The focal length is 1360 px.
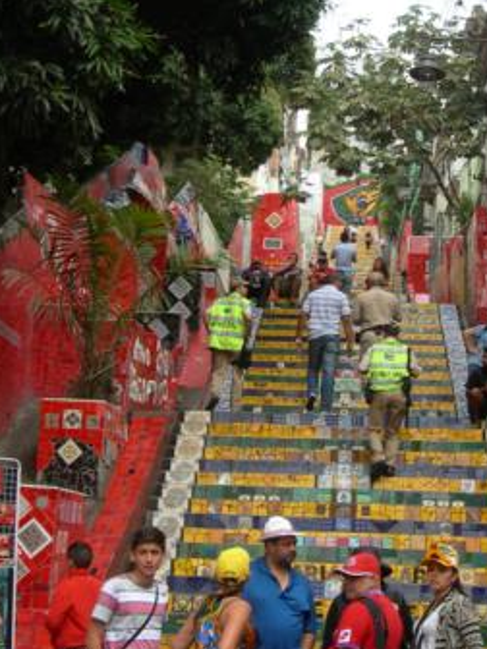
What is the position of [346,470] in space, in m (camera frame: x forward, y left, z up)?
(14.27, -1.08, -1.53)

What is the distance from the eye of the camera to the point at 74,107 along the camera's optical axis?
13364 millimetres

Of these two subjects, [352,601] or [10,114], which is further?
[10,114]

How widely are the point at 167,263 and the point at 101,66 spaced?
7.59 metres

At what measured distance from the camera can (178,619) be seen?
444 inches

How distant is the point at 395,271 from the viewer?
43.8 meters

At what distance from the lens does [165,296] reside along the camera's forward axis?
20087 mm

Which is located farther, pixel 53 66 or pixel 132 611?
pixel 53 66

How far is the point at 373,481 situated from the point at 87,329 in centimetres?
334

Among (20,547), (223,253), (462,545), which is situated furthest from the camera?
(223,253)

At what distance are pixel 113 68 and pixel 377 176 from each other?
16.5m

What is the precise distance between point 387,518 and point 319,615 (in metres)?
2.12

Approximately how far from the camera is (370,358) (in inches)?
563

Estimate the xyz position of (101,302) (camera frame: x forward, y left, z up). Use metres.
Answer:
(14.22, 1.46, 0.23)

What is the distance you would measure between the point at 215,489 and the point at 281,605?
20.9 feet

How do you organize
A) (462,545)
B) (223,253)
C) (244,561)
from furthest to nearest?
(223,253) > (462,545) > (244,561)

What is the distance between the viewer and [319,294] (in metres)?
16.3

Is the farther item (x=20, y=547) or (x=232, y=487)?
(x=232, y=487)

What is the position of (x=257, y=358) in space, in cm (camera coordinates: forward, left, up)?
(2087, -22, -51)

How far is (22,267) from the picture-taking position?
49.2 ft

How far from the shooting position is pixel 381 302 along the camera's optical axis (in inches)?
640

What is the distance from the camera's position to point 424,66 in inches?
1012

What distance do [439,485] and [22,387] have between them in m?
4.67
